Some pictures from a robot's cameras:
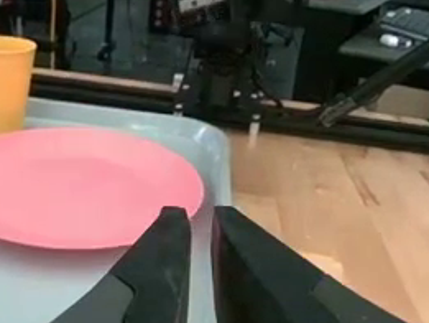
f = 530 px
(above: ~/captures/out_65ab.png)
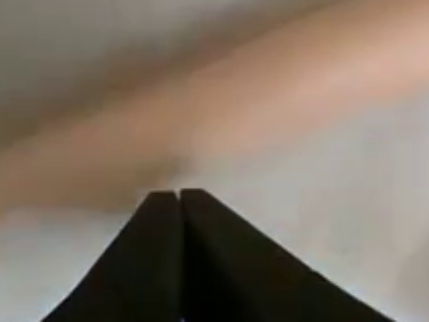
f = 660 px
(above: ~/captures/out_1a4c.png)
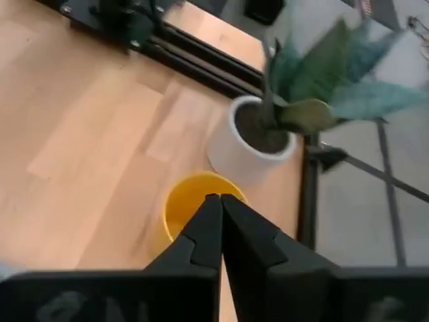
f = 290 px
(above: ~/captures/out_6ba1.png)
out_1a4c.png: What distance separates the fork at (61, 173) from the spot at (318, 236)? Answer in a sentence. Going straight from the fork at (61, 173) to the spot at (318, 236) covers 5.4 centimeters.
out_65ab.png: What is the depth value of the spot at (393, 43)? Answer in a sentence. Looking through the camera, the spot at (393, 43) is about 114.5 centimeters away.
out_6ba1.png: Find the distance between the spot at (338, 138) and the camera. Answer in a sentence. The range from the camera to the spot at (338, 138) is 202.1 centimeters.
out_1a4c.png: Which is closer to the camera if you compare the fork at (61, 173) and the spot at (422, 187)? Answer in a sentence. Looking at the fork at (61, 173) and the spot at (422, 187), the camera sits closer to the fork at (61, 173).
